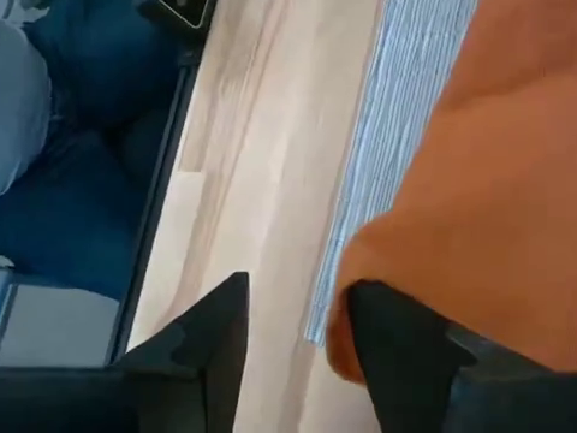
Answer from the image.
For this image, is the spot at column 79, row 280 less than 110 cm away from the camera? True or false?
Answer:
true
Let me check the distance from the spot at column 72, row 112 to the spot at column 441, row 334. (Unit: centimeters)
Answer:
71.2
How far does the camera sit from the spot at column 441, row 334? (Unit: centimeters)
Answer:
7.1
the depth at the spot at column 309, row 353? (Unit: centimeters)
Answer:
19.8
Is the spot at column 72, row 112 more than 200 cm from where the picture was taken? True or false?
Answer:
false
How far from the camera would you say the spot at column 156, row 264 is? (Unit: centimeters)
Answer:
27.1
